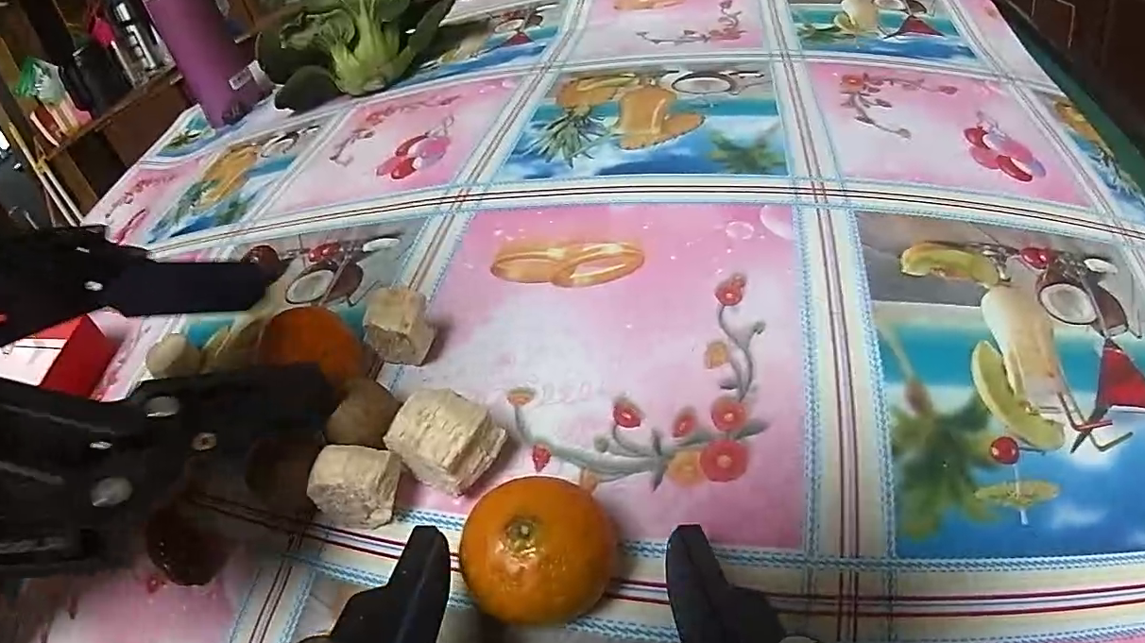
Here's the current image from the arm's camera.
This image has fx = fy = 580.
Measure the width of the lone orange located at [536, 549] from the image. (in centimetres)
3.2 centimetres
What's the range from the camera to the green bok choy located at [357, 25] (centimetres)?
31.8 centimetres
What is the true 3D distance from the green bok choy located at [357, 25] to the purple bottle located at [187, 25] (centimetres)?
21.3 centimetres
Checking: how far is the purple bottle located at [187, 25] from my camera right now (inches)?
14.2 inches
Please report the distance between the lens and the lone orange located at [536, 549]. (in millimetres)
107 millimetres
